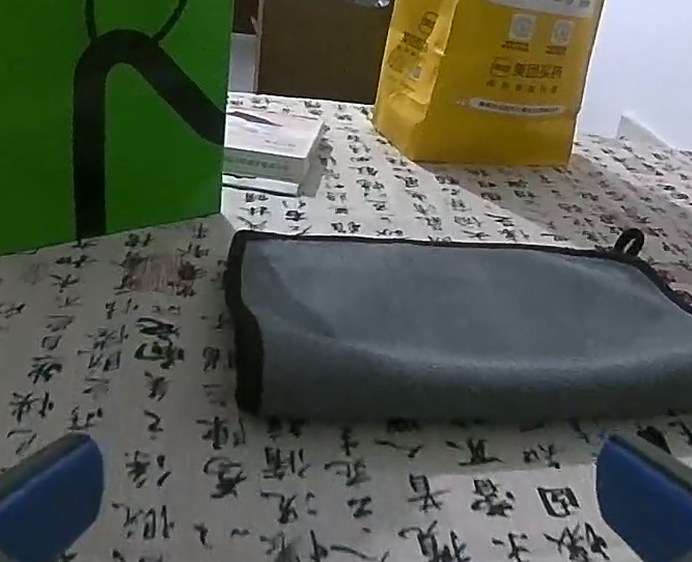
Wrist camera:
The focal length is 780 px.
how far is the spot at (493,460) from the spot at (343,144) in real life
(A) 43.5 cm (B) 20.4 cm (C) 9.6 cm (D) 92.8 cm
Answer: (A)
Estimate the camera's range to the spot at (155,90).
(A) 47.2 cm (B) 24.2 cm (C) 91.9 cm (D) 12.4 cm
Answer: (A)
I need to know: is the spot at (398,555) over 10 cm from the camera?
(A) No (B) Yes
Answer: (B)
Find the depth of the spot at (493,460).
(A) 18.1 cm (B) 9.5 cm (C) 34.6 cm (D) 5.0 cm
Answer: (C)
